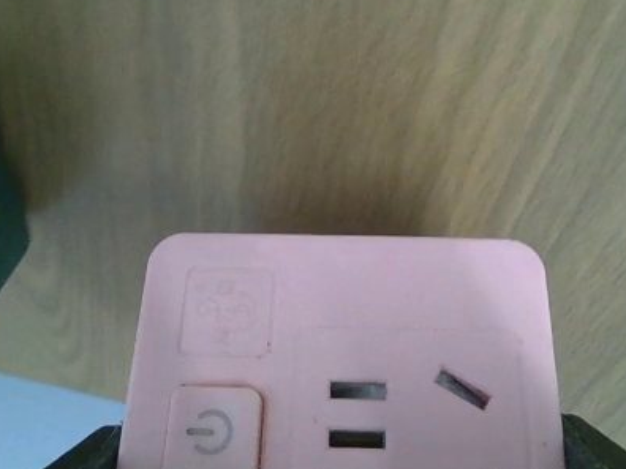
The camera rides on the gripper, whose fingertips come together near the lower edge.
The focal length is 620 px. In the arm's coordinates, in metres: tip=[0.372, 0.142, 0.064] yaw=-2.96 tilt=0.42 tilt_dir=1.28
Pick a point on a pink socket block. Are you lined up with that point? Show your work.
Pink socket block: at (345, 417)
Where the gripper would land: (385, 221)
Offset right in the image ≈ 0.002 m
Offset up in the image ≈ 0.017 m (as if seen from straight overhead; perspective puts the point's pixel below the landing spot)
Image right, in the arm's axes = (cos(yaw), sin(yaw)) = (cos(-2.96), sin(-2.96)) = (-0.984, -0.181)
Image up, in the arm's axes = (-sin(yaw), cos(yaw)) = (0.181, -0.984)
Move = offset right · image right + offset up · image up = 0.002 · (-0.984, -0.181) + 0.017 · (0.181, -0.984) = (0.001, -0.017) m
Target = tip + move = (0.372, 0.142) + (0.001, -0.017) = (0.373, 0.125) m
Length of the move = √(0.001² + (-0.017)²) = 0.017 m
Lined up (within 0.02 m)? 0.017 < 0.02, so yes
